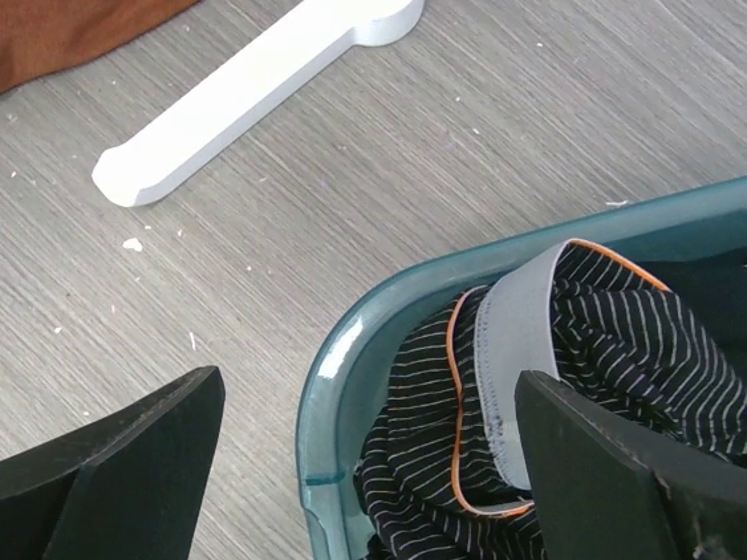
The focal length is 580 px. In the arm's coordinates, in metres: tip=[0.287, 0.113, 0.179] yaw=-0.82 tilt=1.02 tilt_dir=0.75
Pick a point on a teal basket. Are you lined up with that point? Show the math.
Teal basket: at (332, 388)
Where the gripper would land if lowered straight down: (368, 388)
Offset right in the picture ≈ -0.015 m
Offset up in the picture ≈ 0.000 m
Picture right, in the arm's axes = (cos(yaw), sin(yaw)) = (cos(-0.82), sin(-0.82)) = (0.682, -0.731)
Picture up, in the arm's axes = (-sin(yaw), cos(yaw)) = (0.731, 0.682)
Move = offset right · picture right + offset up · picture up = -0.015 · (0.682, -0.731) + 0.000 · (0.731, 0.682) = (-0.010, 0.011) m
Goal = tip + move = (0.287, 0.113) + (-0.010, 0.011) = (0.277, 0.124) m
Length of the move = √((-0.010)² + 0.011²) = 0.015 m
Lined up (within 0.02 m)? 0.015 < 0.02, so yes
